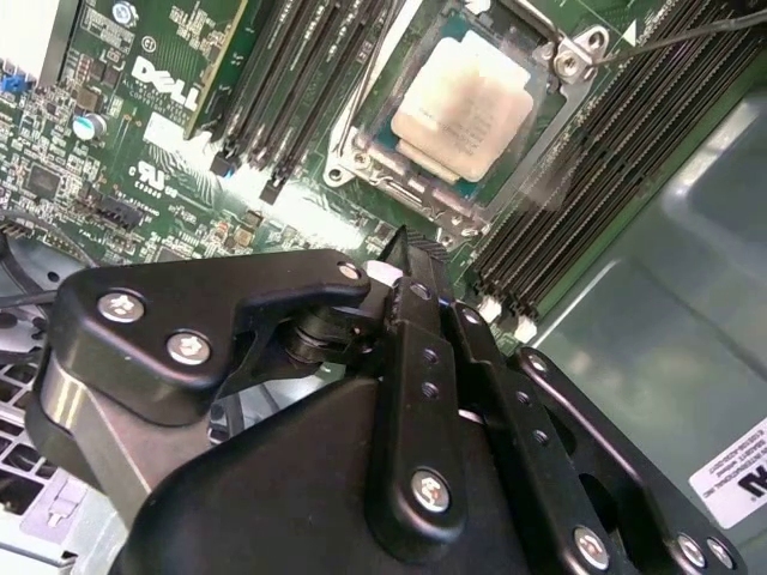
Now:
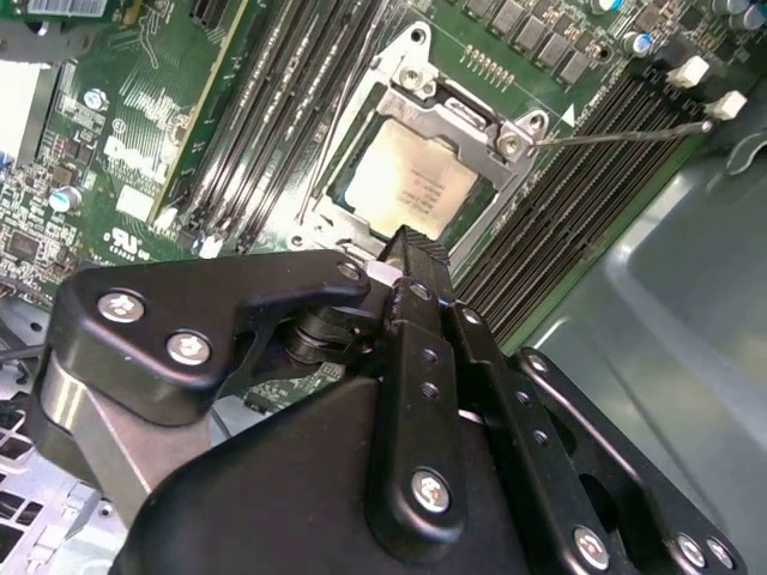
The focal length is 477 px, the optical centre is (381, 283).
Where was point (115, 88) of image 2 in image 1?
[145, 2]
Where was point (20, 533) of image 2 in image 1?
[41, 486]
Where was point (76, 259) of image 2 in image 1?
[98, 196]
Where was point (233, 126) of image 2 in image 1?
[271, 44]
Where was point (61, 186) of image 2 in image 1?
[85, 113]
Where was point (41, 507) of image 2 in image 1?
hidden
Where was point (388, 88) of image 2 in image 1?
[440, 0]
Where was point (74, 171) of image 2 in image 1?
[100, 96]
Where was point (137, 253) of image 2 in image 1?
[164, 189]
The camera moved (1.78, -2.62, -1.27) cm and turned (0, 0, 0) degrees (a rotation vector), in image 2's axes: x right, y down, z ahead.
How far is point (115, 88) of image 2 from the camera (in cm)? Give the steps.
In image 1: (145, 2)
Lens distortion: small
With the camera's turn undone = (145, 2) rotated by (0, 0, 0) degrees = (145, 2)
Disparity in y = 2 − 88 = -86 px
Pixels from centre = 2 − 283 = -281 px
Depth = (focal length × move down − pixels from centre × move ahead) / disparity = (477 × (-2.62) − (-281) × (-1.27)) / (-86) = (-1249.74 − 356.87) / (-86) = -1606.61 / (-86) = 18.7 cm
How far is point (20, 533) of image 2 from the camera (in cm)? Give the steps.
In image 1: (41, 486)
Lens distortion: small
With the camera's turn undone = (41, 486) rotated by (0, 0, 0) degrees = (41, 486)
Disparity in y = 486 − 533 = -47 px
Pixels from centre = 486 − 283 = 203 px
Depth = (focal length × move down − pixels from centre × move ahead) / disparity = (477 × (-2.62) − 203 × (-1.27)) / (-47) = (-1249.74 − (-257.81)) / (-47) = -991.93 / (-47) = 21.1 cm
